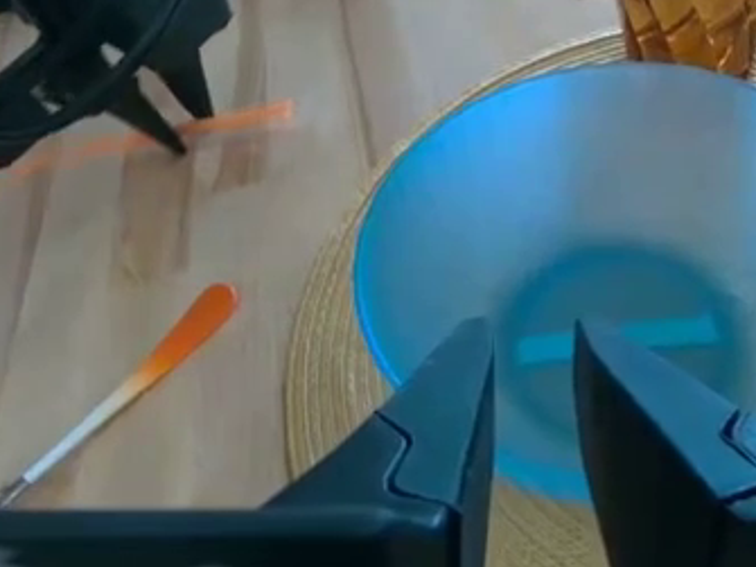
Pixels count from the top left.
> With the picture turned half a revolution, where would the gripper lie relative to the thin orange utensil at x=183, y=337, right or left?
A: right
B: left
B: left
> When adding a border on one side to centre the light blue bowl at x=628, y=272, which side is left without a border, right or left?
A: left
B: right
A: left
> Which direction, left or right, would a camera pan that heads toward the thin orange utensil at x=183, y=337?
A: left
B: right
A: left
